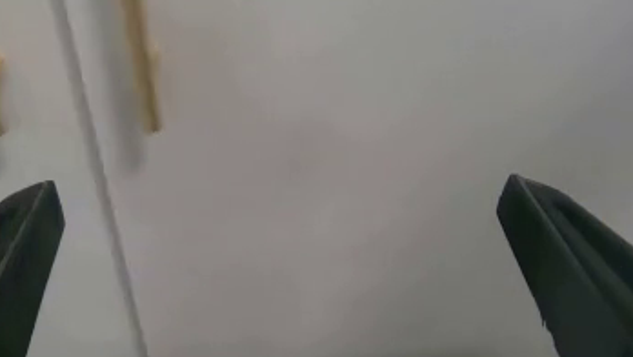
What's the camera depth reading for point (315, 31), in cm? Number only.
29.4
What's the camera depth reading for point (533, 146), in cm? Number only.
36.5
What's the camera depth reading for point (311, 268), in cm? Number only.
40.8
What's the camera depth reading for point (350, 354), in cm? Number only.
48.3
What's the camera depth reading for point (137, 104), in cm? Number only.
30.4
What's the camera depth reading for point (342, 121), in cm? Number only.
33.2
